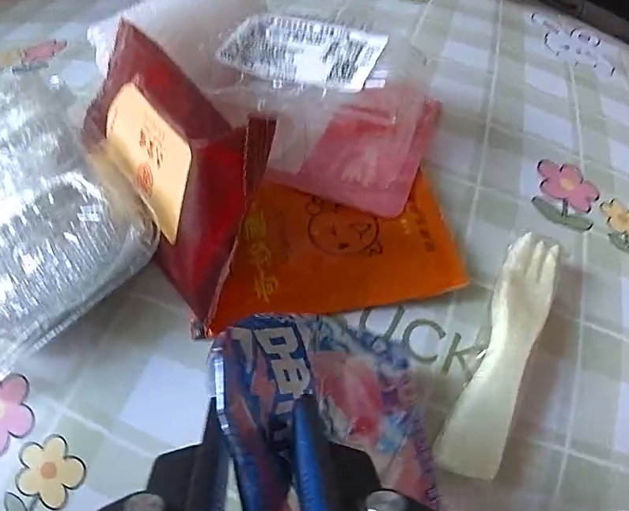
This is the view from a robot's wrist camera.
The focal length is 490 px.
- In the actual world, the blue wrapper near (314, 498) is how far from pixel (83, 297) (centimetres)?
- 13.8 cm
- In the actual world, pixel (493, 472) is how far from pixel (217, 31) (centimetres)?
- 26.8 cm
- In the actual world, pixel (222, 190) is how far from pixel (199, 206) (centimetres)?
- 1.1 cm
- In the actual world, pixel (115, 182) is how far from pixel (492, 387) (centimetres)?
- 17.8 cm
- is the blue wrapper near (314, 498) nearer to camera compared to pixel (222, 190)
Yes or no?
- yes
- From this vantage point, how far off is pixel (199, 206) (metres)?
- 0.174 m
